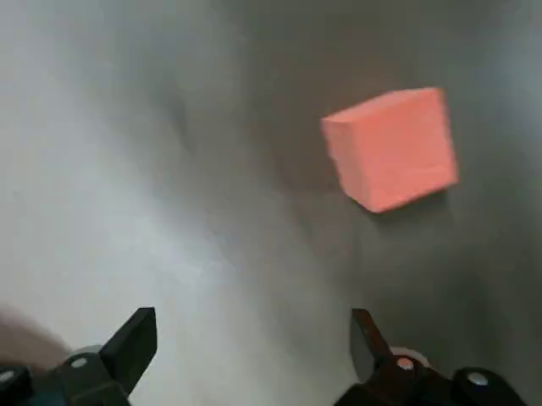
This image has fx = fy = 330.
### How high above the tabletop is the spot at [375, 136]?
5.9 centimetres

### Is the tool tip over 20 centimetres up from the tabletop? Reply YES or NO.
NO

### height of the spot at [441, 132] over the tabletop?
6.0 centimetres

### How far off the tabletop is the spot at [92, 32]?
0.0 centimetres

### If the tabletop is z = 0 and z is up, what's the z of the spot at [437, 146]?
6.0 centimetres

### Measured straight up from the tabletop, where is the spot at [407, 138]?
6.0 centimetres

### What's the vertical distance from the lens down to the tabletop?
25.7 centimetres

